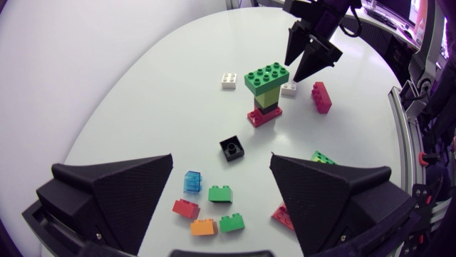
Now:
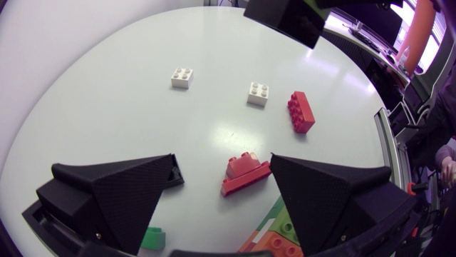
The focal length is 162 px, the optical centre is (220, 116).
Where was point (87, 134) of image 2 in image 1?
[157, 132]
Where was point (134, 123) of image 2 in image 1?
[197, 118]
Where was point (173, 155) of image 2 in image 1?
[235, 137]
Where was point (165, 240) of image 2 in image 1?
[231, 198]
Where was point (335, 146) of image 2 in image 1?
[351, 123]
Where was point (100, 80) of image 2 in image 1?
[156, 88]
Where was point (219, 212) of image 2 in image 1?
[268, 173]
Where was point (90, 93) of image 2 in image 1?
[149, 99]
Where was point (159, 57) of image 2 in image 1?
[204, 64]
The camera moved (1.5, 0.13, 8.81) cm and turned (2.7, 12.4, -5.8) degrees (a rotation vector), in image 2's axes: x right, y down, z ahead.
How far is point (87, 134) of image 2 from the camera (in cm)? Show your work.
In image 1: (157, 132)
Lens distortion: too large to triangulate
Depth ≈ 19.9 cm
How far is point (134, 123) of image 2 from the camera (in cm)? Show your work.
In image 1: (197, 118)
Lens distortion: too large to triangulate
Depth ≈ 22.2 cm
